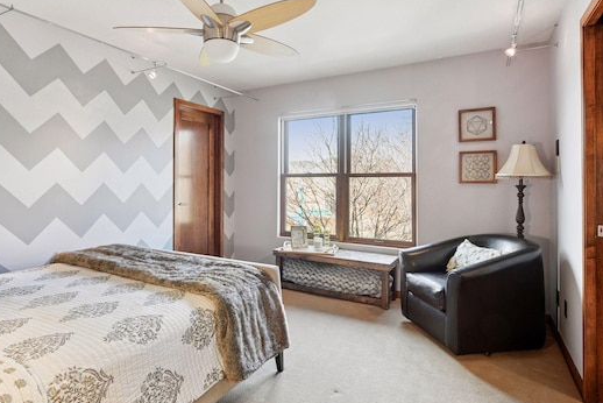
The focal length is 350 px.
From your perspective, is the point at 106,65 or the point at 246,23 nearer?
the point at 246,23

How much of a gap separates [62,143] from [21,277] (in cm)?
120

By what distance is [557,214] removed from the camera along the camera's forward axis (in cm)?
303

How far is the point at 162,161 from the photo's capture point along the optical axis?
12.5ft

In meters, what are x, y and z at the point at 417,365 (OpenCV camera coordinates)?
(0.80, 1.13, 2.53)

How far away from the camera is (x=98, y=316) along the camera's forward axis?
1.59 meters

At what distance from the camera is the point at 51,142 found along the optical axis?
2.78m

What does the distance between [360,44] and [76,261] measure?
3014mm

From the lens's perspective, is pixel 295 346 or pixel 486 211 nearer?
pixel 295 346

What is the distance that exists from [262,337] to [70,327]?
1016 mm

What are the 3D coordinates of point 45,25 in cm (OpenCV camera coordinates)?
(-209, -144, 268)

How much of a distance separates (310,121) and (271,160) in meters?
0.72

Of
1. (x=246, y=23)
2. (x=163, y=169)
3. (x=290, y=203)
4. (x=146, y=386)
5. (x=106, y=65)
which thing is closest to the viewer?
(x=146, y=386)

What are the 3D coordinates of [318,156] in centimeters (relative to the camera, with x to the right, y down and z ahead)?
(21, -58, 447)

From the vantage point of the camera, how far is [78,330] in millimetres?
1438

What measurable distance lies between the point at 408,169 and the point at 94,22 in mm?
3326

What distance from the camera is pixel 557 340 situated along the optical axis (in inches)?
115

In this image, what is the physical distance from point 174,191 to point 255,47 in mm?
2248

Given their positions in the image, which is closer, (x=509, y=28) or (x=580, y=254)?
(x=580, y=254)

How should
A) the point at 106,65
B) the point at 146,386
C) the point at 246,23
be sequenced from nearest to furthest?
the point at 146,386
the point at 246,23
the point at 106,65

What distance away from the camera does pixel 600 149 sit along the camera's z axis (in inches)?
79.6

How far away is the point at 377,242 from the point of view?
13.5 ft

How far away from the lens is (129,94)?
3.40 meters
